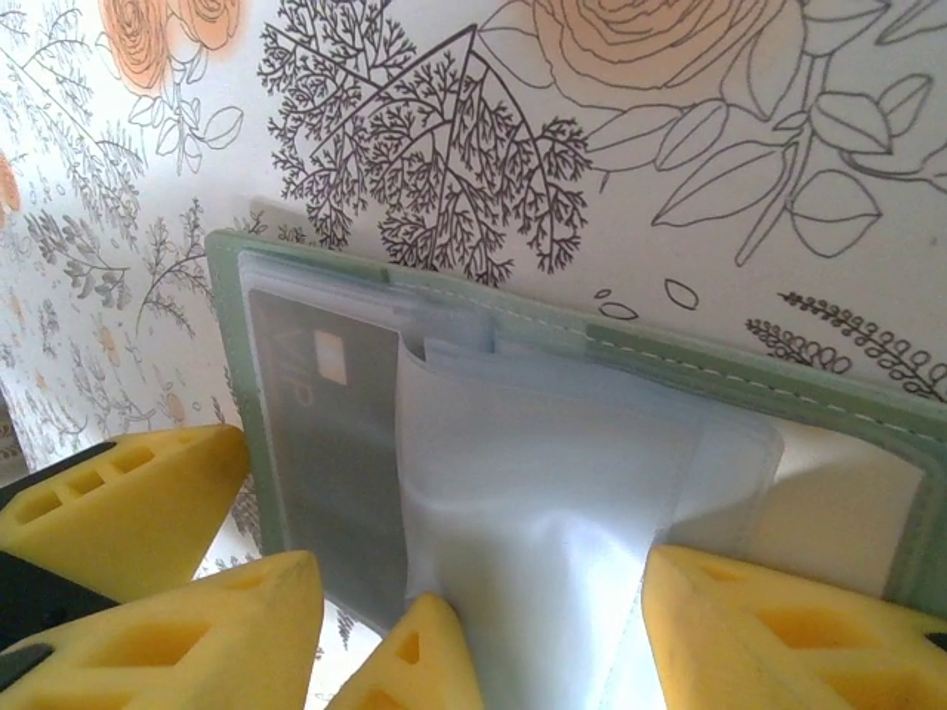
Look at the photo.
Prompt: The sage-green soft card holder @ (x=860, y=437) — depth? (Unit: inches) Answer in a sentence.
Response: The sage-green soft card holder @ (x=860, y=437) is at a depth of 2.7 in.

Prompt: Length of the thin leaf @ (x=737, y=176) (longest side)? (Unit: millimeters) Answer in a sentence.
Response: The physical length of the thin leaf @ (x=737, y=176) comes to roughly 17 mm.

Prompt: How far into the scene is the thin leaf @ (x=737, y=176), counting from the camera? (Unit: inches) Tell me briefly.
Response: The thin leaf @ (x=737, y=176) is at a depth of 2.8 in.

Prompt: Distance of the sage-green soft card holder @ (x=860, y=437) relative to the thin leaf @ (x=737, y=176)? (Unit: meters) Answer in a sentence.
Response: The segment joining the thin leaf @ (x=737, y=176) and the sage-green soft card holder @ (x=860, y=437) has a length of 0.035 m.

